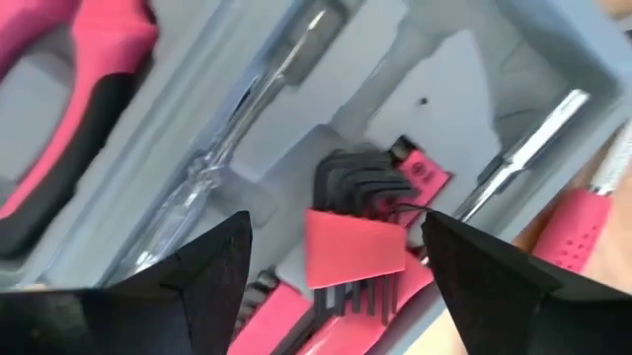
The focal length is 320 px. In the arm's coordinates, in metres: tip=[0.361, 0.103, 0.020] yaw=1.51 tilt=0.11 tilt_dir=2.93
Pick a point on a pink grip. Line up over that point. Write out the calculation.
Pink grip: pixel (583, 232)
Spot straight below the gripper: (343, 222)
Error right in the picture ~ 0.114 m
Error up in the picture ~ -0.015 m
Picture right, in the arm's axes = (cos(yaw), sin(yaw)) = (cos(1.51), sin(1.51)) = (0.061, 0.998)
Picture up, in the arm's axes = (-sin(yaw), cos(yaw)) = (-0.998, 0.061)
Move = error right * picture right + error up * picture up = 0.114 * (0.061, 0.998) + (-0.015) * (-0.998, 0.061) = (0.022, 0.113) m
Goal = tip + move = (0.361, 0.103) + (0.022, 0.113) = (0.383, 0.216) m
Length of the move = sqrt(0.022**2 + 0.113**2) = 0.115 m
Lined up already (within 0.02 m)? 0.115 >= 0.02, so no
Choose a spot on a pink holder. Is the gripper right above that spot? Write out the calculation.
Pink holder: pixel (370, 237)
Spot straight below the gripper: (343, 222)
Error right in the picture ~ 0.010 m
Error up in the picture ~ -0.005 m
Picture right, in the arm's axes = (cos(yaw), sin(yaw)) = (cos(1.51), sin(1.51)) = (0.061, 0.998)
Picture up, in the arm's axes = (-sin(yaw), cos(yaw)) = (-0.998, 0.061)
Move = error right * picture right + error up * picture up = 0.010 * (0.061, 0.998) + (-0.005) * (-0.998, 0.061) = (0.006, 0.010) m
Goal = tip + move = (0.361, 0.103) + (0.006, 0.010) = (0.367, 0.113) m
Length of the move = sqrt(0.006**2 + 0.010**2) = 0.012 m
Lined up (within 0.02 m)? 0.012 < 0.02, so yes
